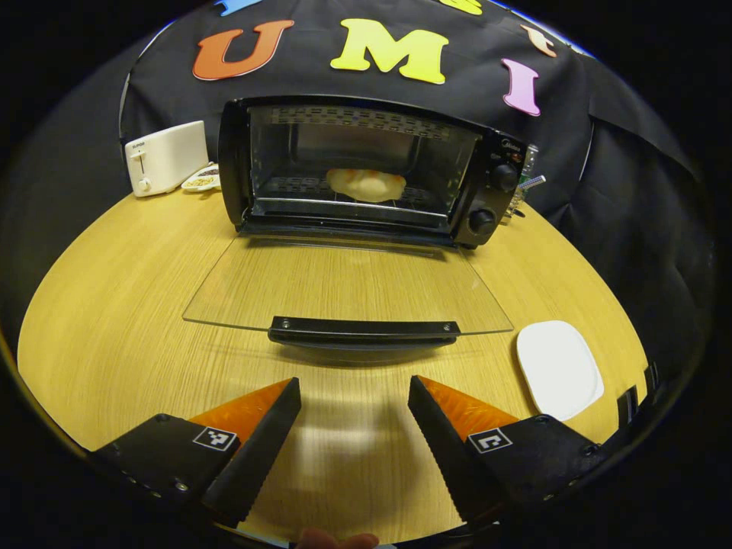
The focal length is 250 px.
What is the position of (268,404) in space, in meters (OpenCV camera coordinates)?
(-0.050, 0.076, 0.102)

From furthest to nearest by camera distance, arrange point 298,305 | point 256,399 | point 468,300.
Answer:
point 468,300, point 298,305, point 256,399

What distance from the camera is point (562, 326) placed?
0.699 ft

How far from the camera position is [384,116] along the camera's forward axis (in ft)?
0.625

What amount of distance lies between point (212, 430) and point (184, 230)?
0.313 metres

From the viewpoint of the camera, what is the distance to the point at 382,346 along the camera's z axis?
0.160 m

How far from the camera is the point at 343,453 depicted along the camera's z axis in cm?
11.4

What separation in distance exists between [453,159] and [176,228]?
1.261 feet

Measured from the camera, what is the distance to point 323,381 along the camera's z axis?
0.155 metres

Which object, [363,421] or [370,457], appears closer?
[370,457]

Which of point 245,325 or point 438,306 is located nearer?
point 245,325

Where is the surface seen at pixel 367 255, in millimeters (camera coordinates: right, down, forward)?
(1, -25, 272)

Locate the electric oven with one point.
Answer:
(364, 172)

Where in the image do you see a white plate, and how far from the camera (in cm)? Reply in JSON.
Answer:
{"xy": [559, 367], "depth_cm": 16.7}

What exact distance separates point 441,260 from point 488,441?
245 millimetres

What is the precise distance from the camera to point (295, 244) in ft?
0.885

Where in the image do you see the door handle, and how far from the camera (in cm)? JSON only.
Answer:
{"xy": [364, 330], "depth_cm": 15.5}

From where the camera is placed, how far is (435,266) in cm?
27.3

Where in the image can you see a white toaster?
[166,158]

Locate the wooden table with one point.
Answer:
(120, 320)

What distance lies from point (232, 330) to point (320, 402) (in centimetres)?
9.6

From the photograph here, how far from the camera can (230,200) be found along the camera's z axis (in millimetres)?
227
